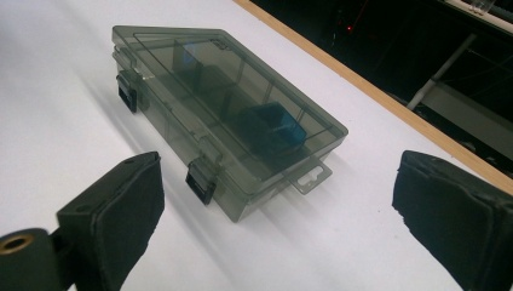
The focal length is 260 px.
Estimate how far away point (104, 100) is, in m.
0.251
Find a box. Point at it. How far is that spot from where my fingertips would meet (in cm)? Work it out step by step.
Where the fingertips would meet: at (276, 160), depth ≈ 11.2 cm
Box: at (220, 114), depth ≈ 27.2 cm
Ahead = object depth − fingertip depth = 27.2 − 11.2 = 16.0 cm
Right of the fingertips ≈ -4.5 cm
Down from the fingertips ≈ -3.8 cm
Straight-line distance = √(ahead² + right² + down²) = √(16.0² + (-4.5)² + (-3.8)²) = 17.0 cm
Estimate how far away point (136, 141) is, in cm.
22.8
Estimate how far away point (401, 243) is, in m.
0.236
